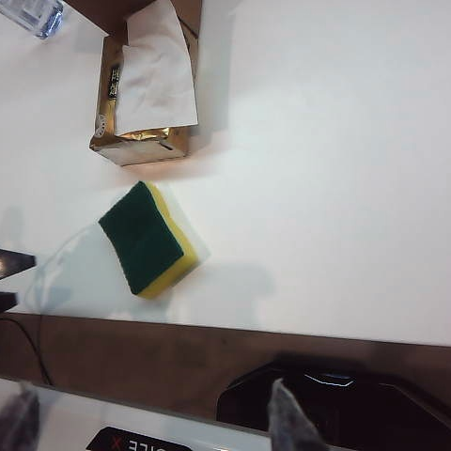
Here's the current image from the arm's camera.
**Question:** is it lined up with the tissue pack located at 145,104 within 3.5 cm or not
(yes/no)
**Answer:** No

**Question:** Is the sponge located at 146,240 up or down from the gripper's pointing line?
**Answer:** Down

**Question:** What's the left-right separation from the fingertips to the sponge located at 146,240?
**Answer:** 4.8 cm left

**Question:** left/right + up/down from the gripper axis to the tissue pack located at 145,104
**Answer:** 5.0 cm left / 4.1 cm down

